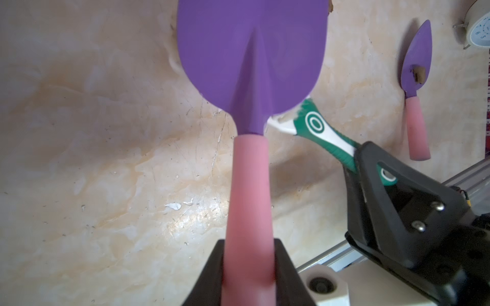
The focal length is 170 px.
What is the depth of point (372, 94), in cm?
28.1
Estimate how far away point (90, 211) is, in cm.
17.5
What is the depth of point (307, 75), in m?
0.094
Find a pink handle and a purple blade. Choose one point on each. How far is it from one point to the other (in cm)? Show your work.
Pink handle: pixel (249, 277), depth ≈ 6.4 cm
Purple blade: pixel (250, 46), depth ≈ 8.8 cm
Difference in the image plane ≈ 9.5 cm
Depth difference = 8.8 - 6.4 = 2.4 cm
Straight-line distance = sqrt(difference in the image plane^2 + depth difference^2) = sqrt(9.5^2 + 2.4^2) = 9.8 cm
